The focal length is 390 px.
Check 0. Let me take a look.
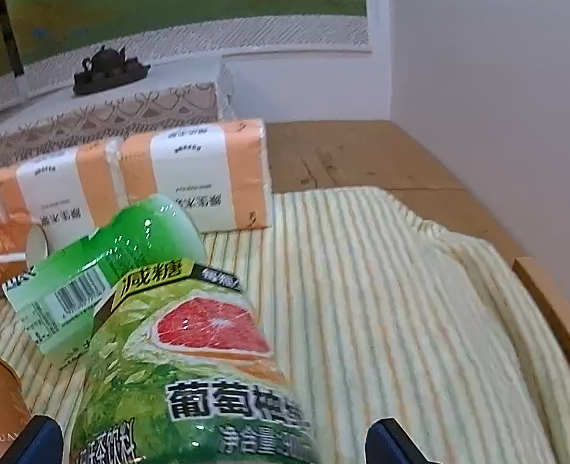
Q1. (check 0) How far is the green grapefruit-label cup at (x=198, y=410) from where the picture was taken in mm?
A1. Maybe 90 mm.

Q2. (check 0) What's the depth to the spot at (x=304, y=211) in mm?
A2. Roughly 342 mm from the viewpoint.

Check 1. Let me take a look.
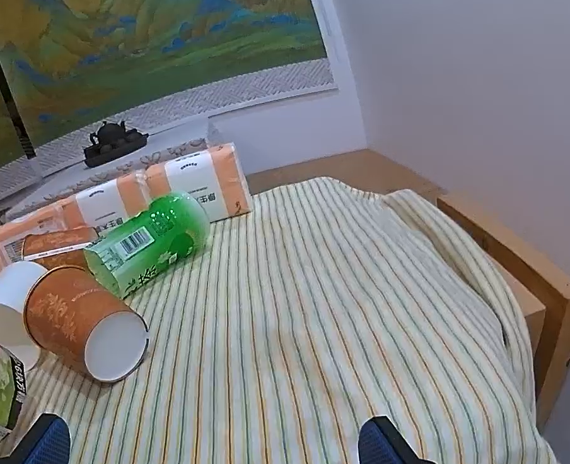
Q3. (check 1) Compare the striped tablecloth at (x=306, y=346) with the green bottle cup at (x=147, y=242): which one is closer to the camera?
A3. The striped tablecloth is closer to the camera.

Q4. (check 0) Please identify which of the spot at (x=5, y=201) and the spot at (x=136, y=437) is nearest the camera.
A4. The spot at (x=136, y=437) sits closer.

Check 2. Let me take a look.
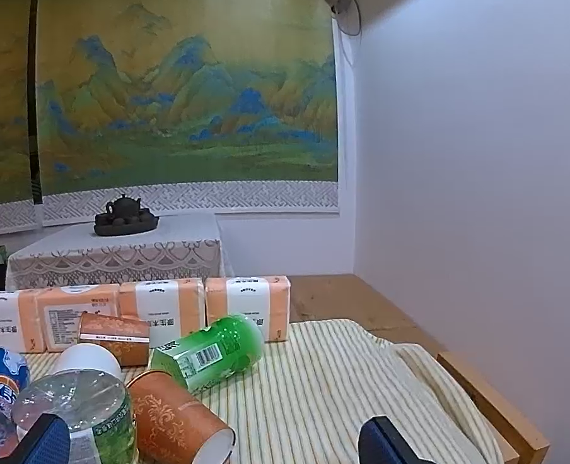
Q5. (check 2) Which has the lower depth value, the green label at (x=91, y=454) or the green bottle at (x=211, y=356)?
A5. Looks like the green label.

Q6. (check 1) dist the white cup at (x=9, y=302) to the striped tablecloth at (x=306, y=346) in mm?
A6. I get 230 mm.

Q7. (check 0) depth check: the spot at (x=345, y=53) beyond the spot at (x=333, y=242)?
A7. yes

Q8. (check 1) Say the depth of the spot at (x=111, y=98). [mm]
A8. Looks like 1618 mm.

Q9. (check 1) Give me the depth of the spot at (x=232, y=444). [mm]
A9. Depth: 176 mm.

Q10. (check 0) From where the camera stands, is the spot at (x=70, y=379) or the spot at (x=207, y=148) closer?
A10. The spot at (x=70, y=379), I think.

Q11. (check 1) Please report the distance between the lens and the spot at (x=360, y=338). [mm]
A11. It's about 229 mm away.

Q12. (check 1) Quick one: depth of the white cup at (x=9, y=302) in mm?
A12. Approximately 246 mm.

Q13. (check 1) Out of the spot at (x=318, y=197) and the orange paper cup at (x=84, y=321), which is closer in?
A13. The nearer one is the orange paper cup at (x=84, y=321).

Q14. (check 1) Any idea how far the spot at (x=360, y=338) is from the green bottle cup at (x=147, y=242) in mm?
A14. Around 218 mm.

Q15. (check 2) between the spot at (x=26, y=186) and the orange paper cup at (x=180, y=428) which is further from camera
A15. The spot at (x=26, y=186) lies farther out.

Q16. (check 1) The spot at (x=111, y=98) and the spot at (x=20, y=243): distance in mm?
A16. Just about 1427 mm.

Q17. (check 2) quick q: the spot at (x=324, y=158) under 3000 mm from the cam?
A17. yes

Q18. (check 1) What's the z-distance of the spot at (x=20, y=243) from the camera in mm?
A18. It's roughly 424 mm from the lens.

